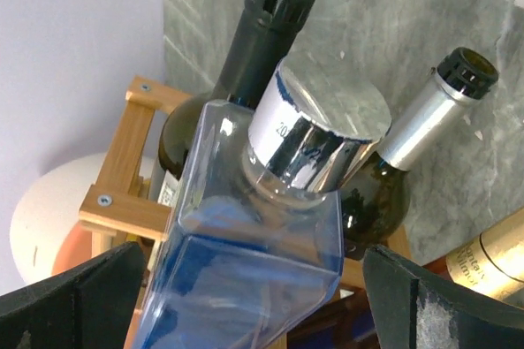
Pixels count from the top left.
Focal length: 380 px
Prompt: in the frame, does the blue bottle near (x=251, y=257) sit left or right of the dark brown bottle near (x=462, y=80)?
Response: left

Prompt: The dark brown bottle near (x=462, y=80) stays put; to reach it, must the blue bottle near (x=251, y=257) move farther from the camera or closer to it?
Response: farther

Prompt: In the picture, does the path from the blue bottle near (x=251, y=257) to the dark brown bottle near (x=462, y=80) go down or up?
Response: up

